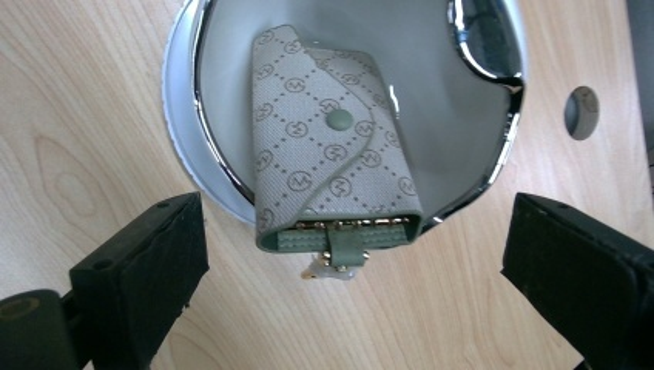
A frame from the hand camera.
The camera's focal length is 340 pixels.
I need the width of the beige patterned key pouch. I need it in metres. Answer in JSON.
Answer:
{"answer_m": 0.059}
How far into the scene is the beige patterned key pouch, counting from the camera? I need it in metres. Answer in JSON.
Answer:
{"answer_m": 0.124}
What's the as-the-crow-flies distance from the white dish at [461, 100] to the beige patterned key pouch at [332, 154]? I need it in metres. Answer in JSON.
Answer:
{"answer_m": 0.068}
